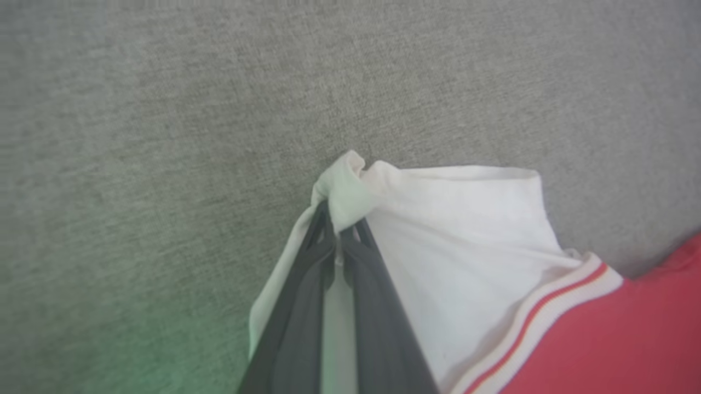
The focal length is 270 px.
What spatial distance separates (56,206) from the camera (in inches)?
3.06

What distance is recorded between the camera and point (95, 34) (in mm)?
81

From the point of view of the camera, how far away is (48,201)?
77 mm

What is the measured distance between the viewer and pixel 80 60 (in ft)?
0.263

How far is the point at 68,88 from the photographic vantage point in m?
0.079

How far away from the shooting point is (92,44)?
8.1 centimetres

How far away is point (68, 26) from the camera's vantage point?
3.11 inches

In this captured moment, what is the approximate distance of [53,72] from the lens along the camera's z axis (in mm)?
77

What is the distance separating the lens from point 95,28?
0.266 feet
